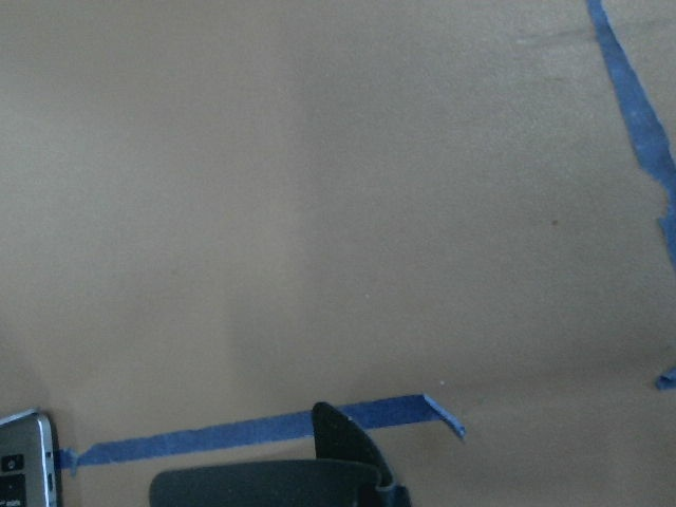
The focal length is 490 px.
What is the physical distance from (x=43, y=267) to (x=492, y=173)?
235 mm

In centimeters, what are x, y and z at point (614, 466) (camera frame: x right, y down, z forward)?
(8.5, 6.7, 15.1)

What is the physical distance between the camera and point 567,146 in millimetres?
166

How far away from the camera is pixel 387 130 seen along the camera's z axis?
0.634 feet

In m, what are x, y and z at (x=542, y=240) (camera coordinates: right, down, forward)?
(0.069, -0.004, 0.166)

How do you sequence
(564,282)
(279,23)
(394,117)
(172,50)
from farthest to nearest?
1. (172,50)
2. (279,23)
3. (394,117)
4. (564,282)

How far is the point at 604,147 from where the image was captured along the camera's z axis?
0.162 m

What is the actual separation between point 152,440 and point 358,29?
0.202 meters

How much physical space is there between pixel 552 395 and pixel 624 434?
0.023 meters

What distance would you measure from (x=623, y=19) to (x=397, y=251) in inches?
4.32

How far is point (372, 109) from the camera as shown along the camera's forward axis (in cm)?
19.7

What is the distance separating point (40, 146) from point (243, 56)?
0.137 meters

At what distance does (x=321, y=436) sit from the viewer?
0.182 meters

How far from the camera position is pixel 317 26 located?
8.32 inches

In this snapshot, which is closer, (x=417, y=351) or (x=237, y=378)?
(x=417, y=351)

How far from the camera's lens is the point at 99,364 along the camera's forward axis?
24.0 cm

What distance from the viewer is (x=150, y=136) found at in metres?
0.243

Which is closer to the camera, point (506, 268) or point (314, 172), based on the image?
point (506, 268)

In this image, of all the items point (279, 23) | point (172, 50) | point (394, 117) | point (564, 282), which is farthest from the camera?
point (172, 50)

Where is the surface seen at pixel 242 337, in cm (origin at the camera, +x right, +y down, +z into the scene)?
(-4.2, 3.7, 20.9)

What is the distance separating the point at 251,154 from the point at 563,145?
0.415ft

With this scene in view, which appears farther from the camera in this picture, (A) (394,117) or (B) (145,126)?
(B) (145,126)

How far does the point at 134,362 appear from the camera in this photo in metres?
0.231
